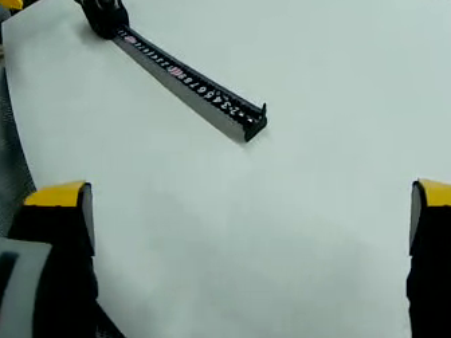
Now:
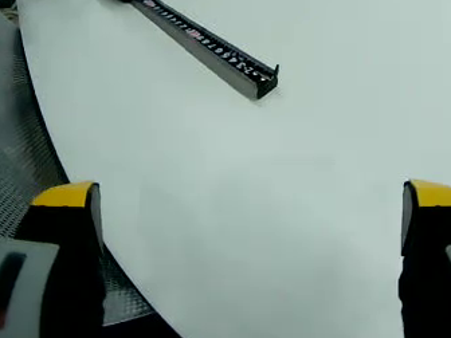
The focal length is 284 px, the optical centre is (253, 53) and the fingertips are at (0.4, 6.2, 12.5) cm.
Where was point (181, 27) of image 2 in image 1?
[163, 65]
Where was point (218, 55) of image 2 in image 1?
[201, 96]
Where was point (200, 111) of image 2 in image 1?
[185, 159]
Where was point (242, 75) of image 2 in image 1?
[227, 117]
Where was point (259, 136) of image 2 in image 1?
[249, 183]
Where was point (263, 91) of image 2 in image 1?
[250, 133]
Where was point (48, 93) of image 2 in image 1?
[33, 140]
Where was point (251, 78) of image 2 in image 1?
[237, 120]
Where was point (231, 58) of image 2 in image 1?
[215, 98]
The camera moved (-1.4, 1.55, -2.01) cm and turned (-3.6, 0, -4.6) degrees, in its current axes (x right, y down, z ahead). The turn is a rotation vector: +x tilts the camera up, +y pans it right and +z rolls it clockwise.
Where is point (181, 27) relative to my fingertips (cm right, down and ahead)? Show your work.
Same point in image 1: (163, 65)
Lens distortion: too large to triangulate
Depth by eye ≈ 29.5 cm
Right of the camera = (x - centre x) · depth / focal length = (181 - 253) · 29.5 / 284 = -7.5 cm
Down from the camera = (y - centre y) · depth / focal length = (27 - 53) · 29.5 / 284 = -2.7 cm
From the fingertips = (right, down, depth) - fingertips = (-7.5, -2.7, 29.5) - (0.4, 6.2, 12.5) = (-7.9, -8.9, 17.0) cm
Would the fingertips close on that exact spot? no
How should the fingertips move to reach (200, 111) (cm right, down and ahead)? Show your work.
Same point in image 1: (185, 159)
Lens distortion: too large to triangulate
Depth by eye ≈ 22.7 cm
Right of the camera ≈ -4.4 cm
Down from the camera ≈ 4.8 cm
From the fingertips = (right, down, depth) - fingertips = (-4.4, 4.8, 22.7) - (0.4, 6.2, 12.5) = (-4.8, -1.4, 10.2) cm
Would the fingertips close on that exact spot? no
